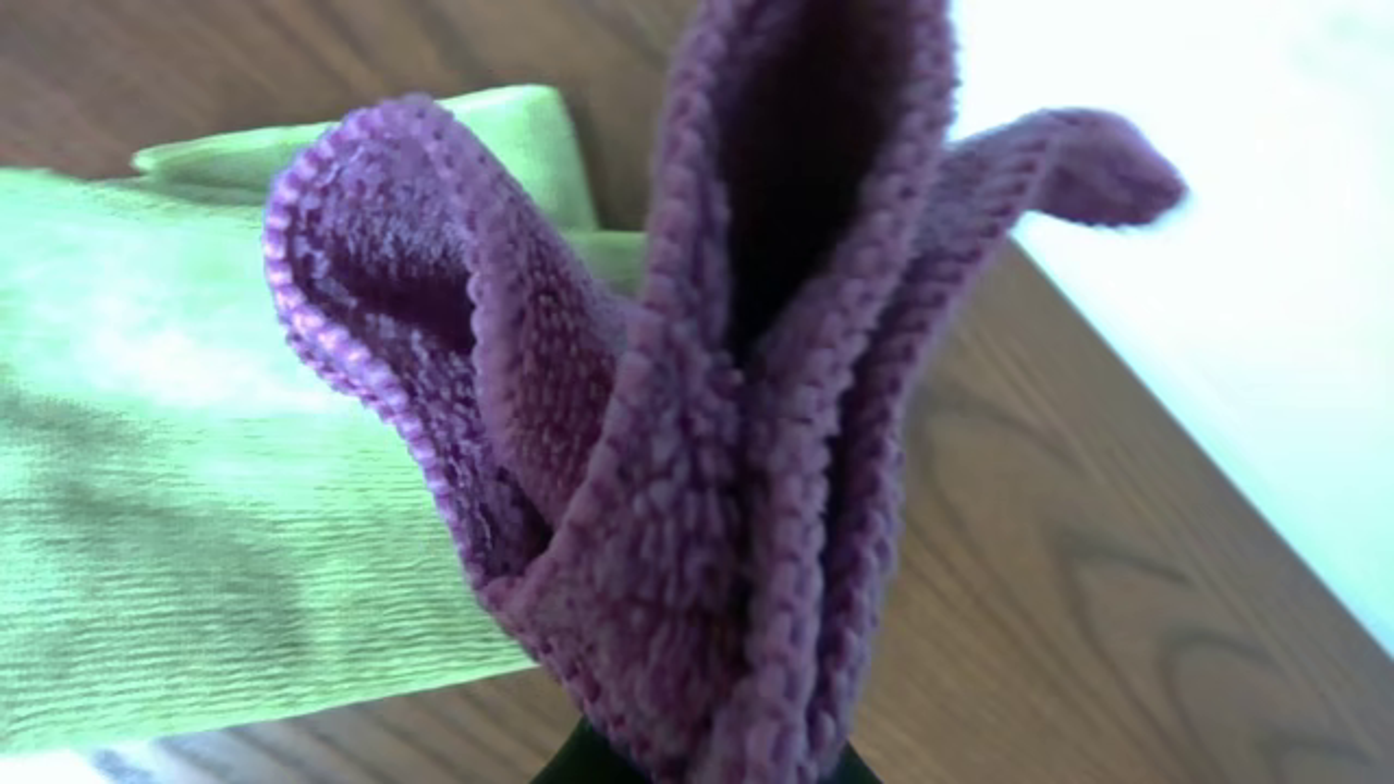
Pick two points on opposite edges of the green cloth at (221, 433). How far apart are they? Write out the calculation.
Physical size ≈ 15.1 cm
Endpoints: (176, 145), (267, 717)
Apparent size = √((267 - 176)² + (717 - 145)²) = 579 px
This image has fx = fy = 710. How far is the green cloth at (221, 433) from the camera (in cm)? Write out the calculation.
Distance = focal length · physical size / apparent size = 710 · 15.1 / 579 = 18.5 cm
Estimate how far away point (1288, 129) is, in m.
0.26
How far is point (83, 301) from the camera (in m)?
0.17
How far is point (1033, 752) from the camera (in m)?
0.32
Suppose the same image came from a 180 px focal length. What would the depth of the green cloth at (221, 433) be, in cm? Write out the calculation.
Distance = focal length · physical size / apparent size = 180 · 15.1 / 579 = 4.7 cm
